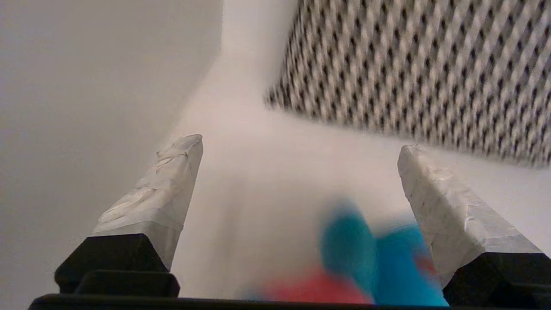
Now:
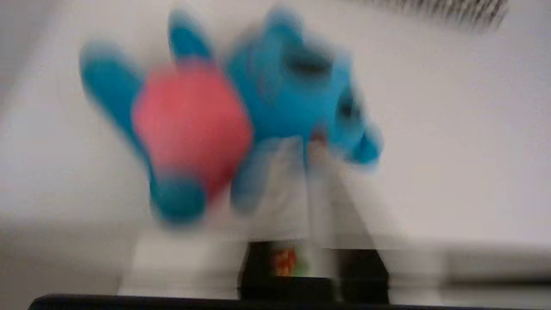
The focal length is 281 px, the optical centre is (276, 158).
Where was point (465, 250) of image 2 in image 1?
out of view
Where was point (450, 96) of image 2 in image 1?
[526, 227]
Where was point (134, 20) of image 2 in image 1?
[211, 149]
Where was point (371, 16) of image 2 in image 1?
[422, 143]
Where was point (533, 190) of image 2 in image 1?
out of view
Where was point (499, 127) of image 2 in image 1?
out of view
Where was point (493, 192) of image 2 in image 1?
out of view
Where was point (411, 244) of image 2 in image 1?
out of view
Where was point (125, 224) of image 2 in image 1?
out of view
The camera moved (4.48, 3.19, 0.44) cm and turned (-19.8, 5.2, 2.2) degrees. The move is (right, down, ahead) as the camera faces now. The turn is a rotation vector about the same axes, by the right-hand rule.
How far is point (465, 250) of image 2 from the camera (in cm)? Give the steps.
Same point in image 1: out of view, so can't triangulate
Estimated depth ≈ 25.8 cm
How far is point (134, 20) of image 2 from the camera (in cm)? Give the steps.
Same point in image 1: (211, 149)
Lens distortion: small
Corrected for the turn = (211, 149) rotated by (19.8, -5.2, -2.2) degrees = (175, 48)
Parallax in x = 175 - 134 = 41 px
Pixels from centre = 175 - 276 = -101 px
Depth = (focal length · move right - pixels from centre · move ahead) / parallax = (281 · 4.48 - (-101) · 0.44) / 41 = (1258.88 - (-44.44)) / 41 = 1303.32 / 41 = 31.8 cm
